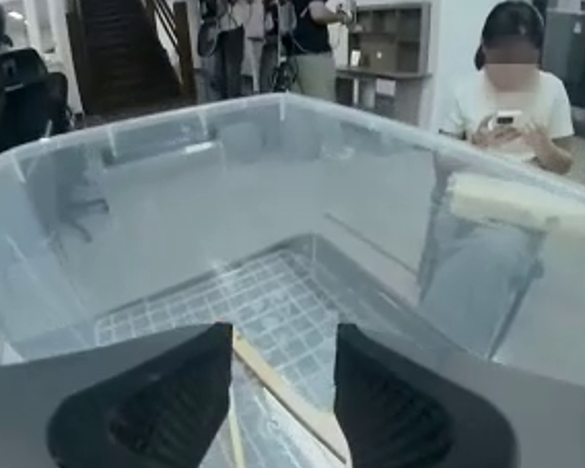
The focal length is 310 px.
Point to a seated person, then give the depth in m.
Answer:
(511, 99), 0.806 m

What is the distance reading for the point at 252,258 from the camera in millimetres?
592

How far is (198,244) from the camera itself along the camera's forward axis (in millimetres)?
521

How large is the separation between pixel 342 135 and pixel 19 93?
1.562 metres

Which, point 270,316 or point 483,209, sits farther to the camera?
point 270,316

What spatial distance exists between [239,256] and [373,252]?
26.6 centimetres

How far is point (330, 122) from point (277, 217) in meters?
0.227

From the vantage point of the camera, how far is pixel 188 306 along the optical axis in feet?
1.652

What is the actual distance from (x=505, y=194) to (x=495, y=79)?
2.830 feet

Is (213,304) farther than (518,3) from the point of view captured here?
No

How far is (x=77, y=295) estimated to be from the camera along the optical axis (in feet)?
1.420

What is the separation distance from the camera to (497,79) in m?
0.792

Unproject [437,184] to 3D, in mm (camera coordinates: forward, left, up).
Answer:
(286, -143, 45)

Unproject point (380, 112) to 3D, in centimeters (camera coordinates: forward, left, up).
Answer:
(245.7, -75.8, 102.4)

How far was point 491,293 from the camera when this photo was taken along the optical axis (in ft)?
0.900

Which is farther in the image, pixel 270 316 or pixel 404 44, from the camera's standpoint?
pixel 404 44

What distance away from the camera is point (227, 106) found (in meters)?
0.426

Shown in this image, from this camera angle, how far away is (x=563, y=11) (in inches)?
103.66
